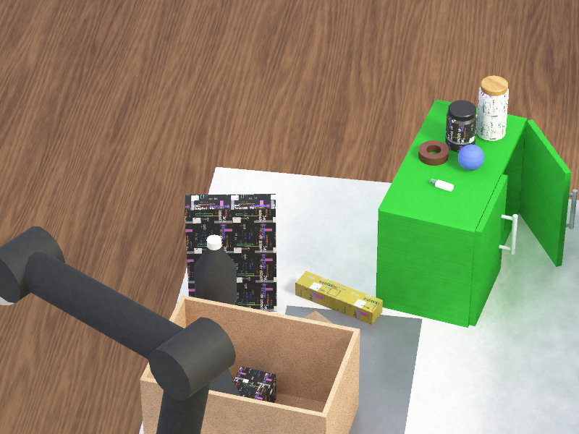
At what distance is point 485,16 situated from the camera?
676.8cm

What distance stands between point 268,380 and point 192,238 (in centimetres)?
36.4

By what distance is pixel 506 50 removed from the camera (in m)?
6.620

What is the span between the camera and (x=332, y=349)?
14.169 feet

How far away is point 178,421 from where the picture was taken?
3.705 metres

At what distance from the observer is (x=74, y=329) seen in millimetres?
5647

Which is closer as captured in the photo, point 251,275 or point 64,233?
point 251,275

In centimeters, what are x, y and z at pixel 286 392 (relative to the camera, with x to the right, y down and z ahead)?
(-0.5, 36.8, 443.5)

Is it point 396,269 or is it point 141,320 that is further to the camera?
point 396,269

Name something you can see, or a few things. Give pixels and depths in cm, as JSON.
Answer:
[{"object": "jar", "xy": [492, 108], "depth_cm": 459.9}, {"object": "box", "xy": [339, 297], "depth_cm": 462.1}]

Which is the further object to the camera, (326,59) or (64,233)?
(326,59)

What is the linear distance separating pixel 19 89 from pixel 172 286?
1043mm

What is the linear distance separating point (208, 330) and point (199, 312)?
2.442 ft

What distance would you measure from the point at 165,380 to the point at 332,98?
9.520ft

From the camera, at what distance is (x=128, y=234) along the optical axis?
19.509 ft

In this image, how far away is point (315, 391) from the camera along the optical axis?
14.465 feet

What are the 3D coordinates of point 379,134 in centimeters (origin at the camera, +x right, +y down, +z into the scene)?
(26.8, -24.7, 629.6)

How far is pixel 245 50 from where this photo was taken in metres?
6.628
